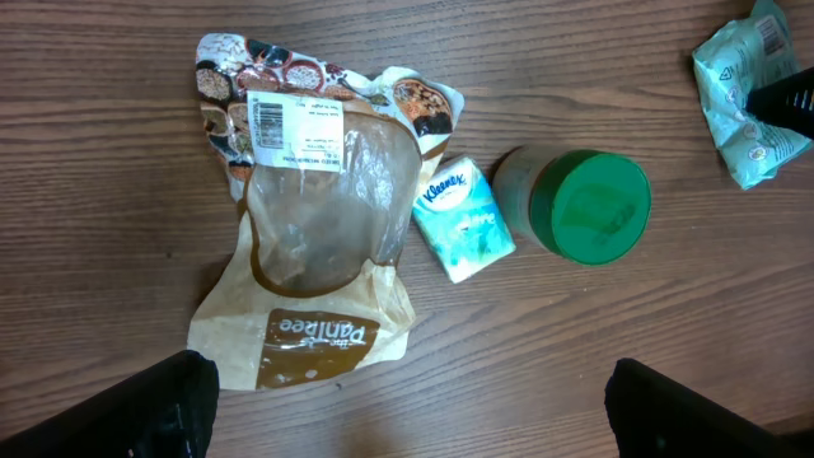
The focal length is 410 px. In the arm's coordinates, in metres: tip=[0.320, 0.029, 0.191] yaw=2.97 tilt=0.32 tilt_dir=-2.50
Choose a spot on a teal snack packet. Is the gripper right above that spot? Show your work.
Teal snack packet: at (744, 59)
Going straight down, the gripper lands at: (348, 227)
Error right in the picture ≈ 0.301 m
Error up in the picture ≈ 0.113 m
Picture right, in the arm's axes = (cos(yaw), sin(yaw)) = (cos(2.97), sin(2.97)) = (-0.985, 0.171)
Picture up, in the arm's axes = (-sin(yaw), cos(yaw)) = (-0.171, -0.985)
Move = error right × picture right + error up × picture up = 0.301 × (-0.985, 0.171) + 0.113 × (-0.171, -0.985) = (-0.316, -0.060) m
New position = tip + move = (0.320, 0.029) + (-0.316, -0.060) = (0.004, -0.031) m
Distance to move = √((-0.316)² + (-0.060)²) = 0.322 m
Lined up (within 0.02 m)? 0.322 ≥ 0.02, so no
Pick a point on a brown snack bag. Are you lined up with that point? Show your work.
Brown snack bag: at (328, 138)
Going straight down, the gripper lands at: (348, 227)
Error right in the picture ≈ -0.011 m
Error up in the picture ≈ 0.053 m
Picture right, in the arm's axes = (cos(yaw), sin(yaw)) = (cos(2.97), sin(2.97)) = (-0.985, 0.171)
Picture up, in the arm's axes = (-sin(yaw), cos(yaw)) = (-0.171, -0.985)
Move = error right × picture right + error up × picture up = -0.011 × (-0.985, 0.171) + 0.053 × (-0.171, -0.985) = (0.002, -0.054) m
New position = tip + move = (0.320, 0.029) + (0.002, -0.054) = (0.322, -0.025) m
Distance to move = √(0.002² + (-0.054)²) = 0.054 m
Lined up (within 0.02 m)? 0.054 ≥ 0.02, so no
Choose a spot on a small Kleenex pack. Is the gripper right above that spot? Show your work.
Small Kleenex pack: at (455, 211)
Going straight down, the gripper lands at: (348, 227)
Error right in the picture ≈ 0.071 m
Error up in the picture ≈ 0.005 m
Picture right, in the arm's axes = (cos(yaw), sin(yaw)) = (cos(2.97), sin(2.97)) = (-0.985, 0.171)
Picture up, in the arm's axes = (-sin(yaw), cos(yaw)) = (-0.171, -0.985)
Move = error right × picture right + error up × picture up = 0.071 × (-0.985, 0.171) + 0.005 × (-0.171, -0.985) = (-0.071, 0.007) m
New position = tip + move = (0.320, 0.029) + (-0.071, 0.007) = (0.249, 0.036) m
Distance to move = √((-0.071)² + 0.007²) = 0.071 m
Lined up (within 0.02 m)? 0.071 ≥ 0.02, so no
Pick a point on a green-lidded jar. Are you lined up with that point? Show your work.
Green-lidded jar: at (575, 199)
Going straight down, the gripper lands at: (348, 227)
Error right in the picture ≈ 0.122 m
Error up in the picture ≈ 0.020 m
Picture right, in the arm's axes = (cos(yaw), sin(yaw)) = (cos(2.97), sin(2.97)) = (-0.985, 0.171)
Picture up, in the arm's axes = (-sin(yaw), cos(yaw)) = (-0.171, -0.985)
Move = error right × picture right + error up × picture up = 0.122 × (-0.985, 0.171) + 0.020 × (-0.171, -0.985) = (-0.124, 0.001) m
New position = tip + move = (0.320, 0.029) + (-0.124, 0.001) = (0.196, 0.030) m
Distance to move = √((-0.124)² + 0.001²) = 0.124 m
Lined up (within 0.02 m)? 0.124 ≥ 0.02, so no
